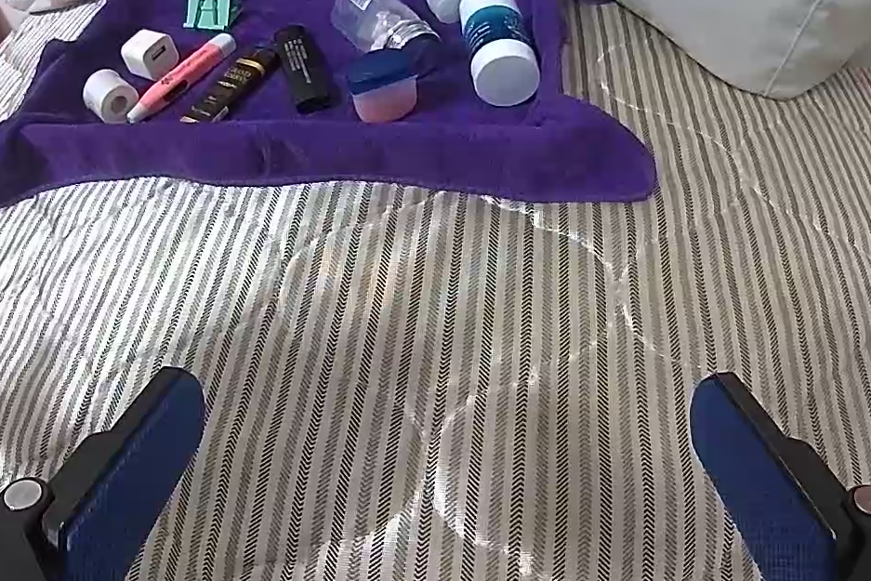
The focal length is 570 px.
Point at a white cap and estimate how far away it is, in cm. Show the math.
Pixel: (507, 70)
Edges: (472, 80), (537, 64)
Apparent size = √((537 − 472)² + (80 − 64)²) = 67 px
Actual size ≈ 3.5 cm
Distance = focal length × actual size / apparent size = 570 × 3.5 / 67 = 29.8 cm
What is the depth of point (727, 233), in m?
0.25
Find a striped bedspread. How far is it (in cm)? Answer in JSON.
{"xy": [444, 544], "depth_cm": 17.6}
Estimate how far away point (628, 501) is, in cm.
18.2
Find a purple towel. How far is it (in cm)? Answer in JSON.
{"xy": [547, 150], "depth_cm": 24.8}
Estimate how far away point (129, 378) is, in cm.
21.8
